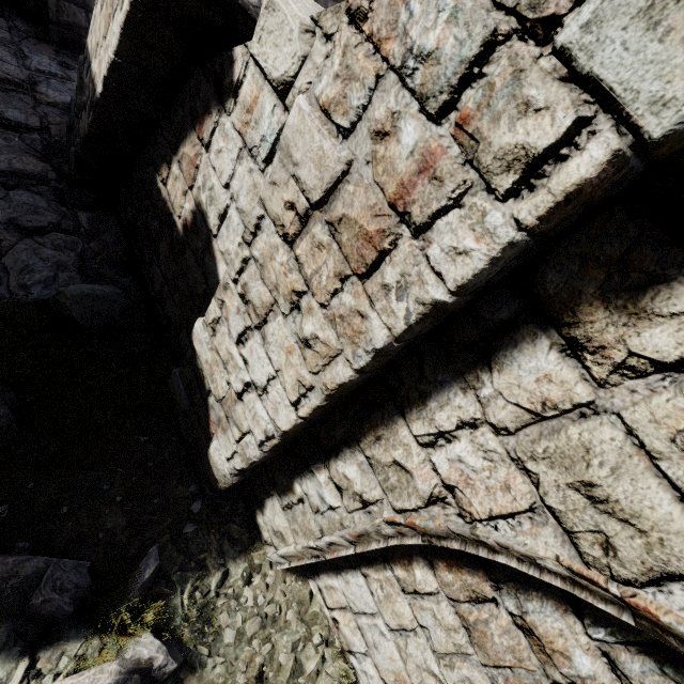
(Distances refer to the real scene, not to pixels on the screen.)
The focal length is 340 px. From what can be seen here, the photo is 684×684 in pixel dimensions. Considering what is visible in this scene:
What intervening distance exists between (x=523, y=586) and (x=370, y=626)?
172 cm

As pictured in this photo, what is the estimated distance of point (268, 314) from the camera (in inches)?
89.3

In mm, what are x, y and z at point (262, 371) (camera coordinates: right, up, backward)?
(-568, -210, -2441)

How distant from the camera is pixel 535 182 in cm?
108

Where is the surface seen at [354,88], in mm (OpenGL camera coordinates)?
(54, 1117, -1505)

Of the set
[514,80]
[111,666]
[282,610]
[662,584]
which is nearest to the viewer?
[514,80]

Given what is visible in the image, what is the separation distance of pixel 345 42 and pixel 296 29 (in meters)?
0.91

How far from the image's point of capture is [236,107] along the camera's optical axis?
272 centimetres

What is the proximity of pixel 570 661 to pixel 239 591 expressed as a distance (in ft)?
8.95

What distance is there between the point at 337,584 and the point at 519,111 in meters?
3.80

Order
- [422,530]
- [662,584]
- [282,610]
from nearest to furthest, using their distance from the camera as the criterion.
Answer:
[662,584] → [422,530] → [282,610]

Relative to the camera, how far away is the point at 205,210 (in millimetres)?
3361

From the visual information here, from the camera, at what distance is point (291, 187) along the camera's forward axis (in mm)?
1905

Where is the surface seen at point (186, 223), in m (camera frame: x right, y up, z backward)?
(-1.69, 1.28, -3.71)

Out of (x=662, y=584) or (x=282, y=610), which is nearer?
(x=662, y=584)

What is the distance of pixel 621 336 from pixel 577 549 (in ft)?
3.12

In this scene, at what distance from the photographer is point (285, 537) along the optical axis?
3.29 meters

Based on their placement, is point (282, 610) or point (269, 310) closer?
point (269, 310)

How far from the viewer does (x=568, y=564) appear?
1496mm

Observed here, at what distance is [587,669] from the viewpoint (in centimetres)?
179

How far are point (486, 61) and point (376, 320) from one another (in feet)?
3.31

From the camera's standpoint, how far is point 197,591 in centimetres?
313
